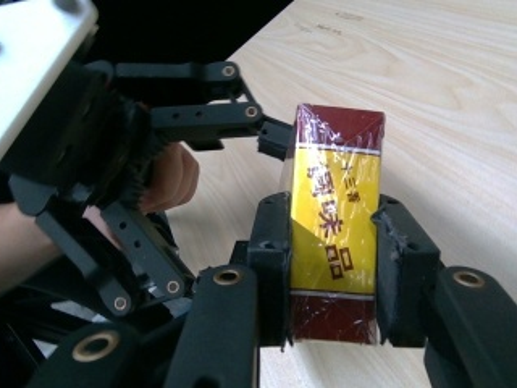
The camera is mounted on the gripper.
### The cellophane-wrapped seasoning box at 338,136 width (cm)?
about 2.1 centimetres

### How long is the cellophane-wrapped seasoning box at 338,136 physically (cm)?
about 6.0 centimetres

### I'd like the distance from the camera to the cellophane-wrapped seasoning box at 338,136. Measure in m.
about 0.094 metres

